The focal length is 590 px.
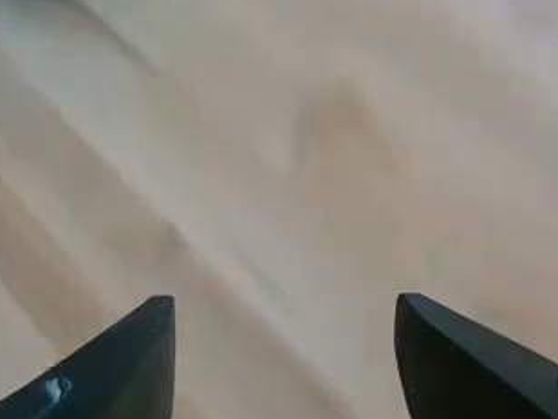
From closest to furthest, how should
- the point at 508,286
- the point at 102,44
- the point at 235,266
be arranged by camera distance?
the point at 508,286
the point at 235,266
the point at 102,44

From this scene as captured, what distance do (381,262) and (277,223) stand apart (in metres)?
0.043

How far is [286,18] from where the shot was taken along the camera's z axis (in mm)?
243

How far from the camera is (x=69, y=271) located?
25.5 cm

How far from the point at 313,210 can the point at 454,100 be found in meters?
0.064

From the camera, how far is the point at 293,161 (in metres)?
0.230

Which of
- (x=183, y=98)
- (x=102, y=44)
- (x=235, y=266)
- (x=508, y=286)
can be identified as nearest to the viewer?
(x=508, y=286)

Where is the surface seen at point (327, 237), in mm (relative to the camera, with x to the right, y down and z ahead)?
(18, 10, 220)

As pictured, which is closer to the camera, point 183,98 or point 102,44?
point 183,98

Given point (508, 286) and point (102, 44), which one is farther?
point (102, 44)

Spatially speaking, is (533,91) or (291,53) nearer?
(533,91)

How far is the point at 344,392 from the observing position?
20.7cm

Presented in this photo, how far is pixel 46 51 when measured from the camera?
0.930ft

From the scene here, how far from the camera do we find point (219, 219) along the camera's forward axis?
0.236 meters

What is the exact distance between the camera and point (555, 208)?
19.7 cm

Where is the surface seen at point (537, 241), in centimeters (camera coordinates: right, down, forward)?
(8.4, 1.0, 19.6)

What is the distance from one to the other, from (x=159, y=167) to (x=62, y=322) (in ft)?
0.264

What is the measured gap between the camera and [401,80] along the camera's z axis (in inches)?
8.72

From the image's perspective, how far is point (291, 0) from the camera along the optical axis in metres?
0.243

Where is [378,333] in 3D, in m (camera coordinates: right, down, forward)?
(0.034, 0.043, 0.207)

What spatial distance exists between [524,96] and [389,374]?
0.106m

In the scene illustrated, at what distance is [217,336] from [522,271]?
0.111 meters

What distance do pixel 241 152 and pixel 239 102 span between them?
0.022m
